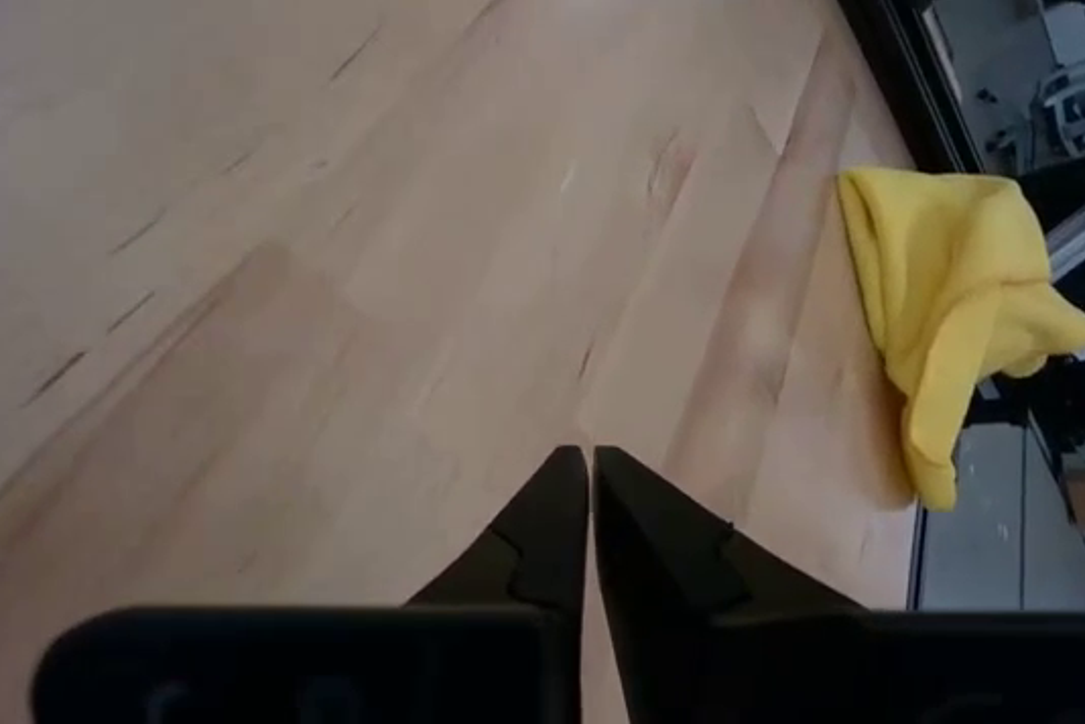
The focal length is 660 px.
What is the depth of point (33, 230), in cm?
10.9
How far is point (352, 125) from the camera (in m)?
0.154
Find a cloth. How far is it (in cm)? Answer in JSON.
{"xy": [945, 297], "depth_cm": 32.6}
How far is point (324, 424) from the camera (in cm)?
13.9
